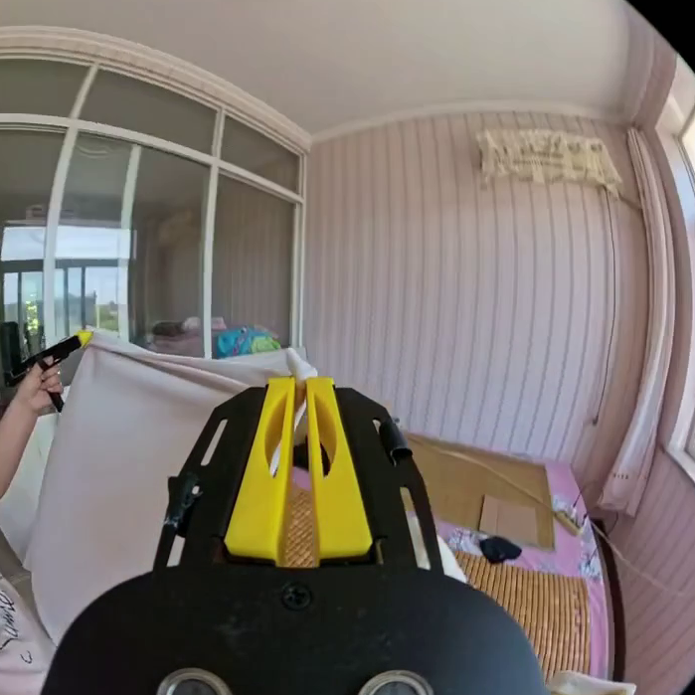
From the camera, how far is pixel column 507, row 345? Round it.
1.8m
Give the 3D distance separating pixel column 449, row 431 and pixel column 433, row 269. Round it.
1.2m
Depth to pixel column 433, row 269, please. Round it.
2.0m
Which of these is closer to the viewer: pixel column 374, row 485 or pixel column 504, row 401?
Pixel column 374, row 485
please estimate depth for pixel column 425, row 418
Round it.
2.1m
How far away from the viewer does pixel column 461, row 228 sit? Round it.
1.9m
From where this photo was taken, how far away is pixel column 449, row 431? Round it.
2.0m
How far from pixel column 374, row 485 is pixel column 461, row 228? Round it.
2.2m
